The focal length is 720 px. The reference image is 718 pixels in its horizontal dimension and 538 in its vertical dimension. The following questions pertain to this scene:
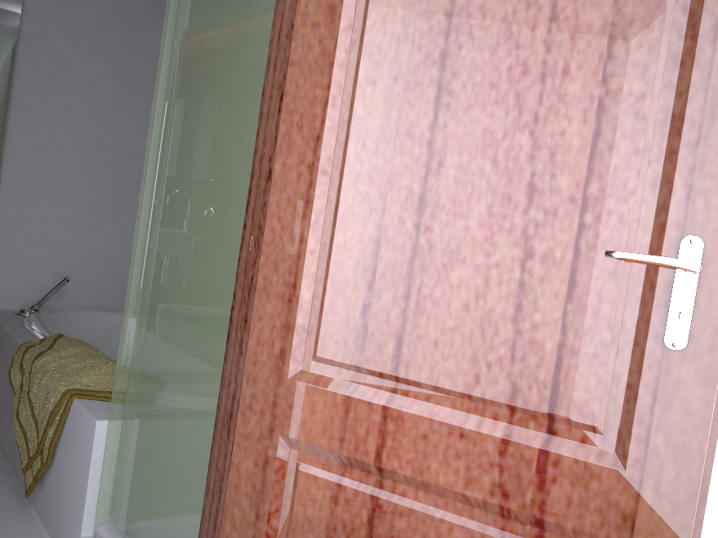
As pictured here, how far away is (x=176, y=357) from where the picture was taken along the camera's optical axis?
1.75 m

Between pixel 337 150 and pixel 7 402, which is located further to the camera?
pixel 7 402

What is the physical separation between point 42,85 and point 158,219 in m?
1.93

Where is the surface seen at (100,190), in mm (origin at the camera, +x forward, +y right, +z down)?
(3646, -1294, -393)

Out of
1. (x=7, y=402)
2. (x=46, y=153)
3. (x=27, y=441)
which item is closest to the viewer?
(x=27, y=441)

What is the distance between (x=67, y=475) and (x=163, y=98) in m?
1.14

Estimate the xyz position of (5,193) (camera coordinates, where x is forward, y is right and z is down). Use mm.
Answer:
(3394, -1647, -350)

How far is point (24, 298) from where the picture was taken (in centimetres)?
350

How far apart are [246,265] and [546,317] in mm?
531

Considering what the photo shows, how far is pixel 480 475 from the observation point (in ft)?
3.21

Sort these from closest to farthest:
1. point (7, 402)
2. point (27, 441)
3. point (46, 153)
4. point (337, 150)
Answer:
point (337, 150) → point (27, 441) → point (7, 402) → point (46, 153)

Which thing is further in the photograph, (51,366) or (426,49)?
(51,366)

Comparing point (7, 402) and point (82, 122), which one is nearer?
point (7, 402)

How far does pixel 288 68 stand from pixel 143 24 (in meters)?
2.85

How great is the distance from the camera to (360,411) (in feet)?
3.50

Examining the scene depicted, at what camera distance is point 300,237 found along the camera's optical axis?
1.13 m

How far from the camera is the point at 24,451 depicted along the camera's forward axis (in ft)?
7.82

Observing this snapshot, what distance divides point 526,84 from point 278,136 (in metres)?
0.40

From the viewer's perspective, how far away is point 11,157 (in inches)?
133

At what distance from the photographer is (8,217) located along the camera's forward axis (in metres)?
3.42

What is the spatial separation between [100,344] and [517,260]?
119 inches

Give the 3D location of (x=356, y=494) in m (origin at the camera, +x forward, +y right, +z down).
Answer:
(1.07, 0.00, 0.33)

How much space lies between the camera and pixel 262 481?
1148 mm
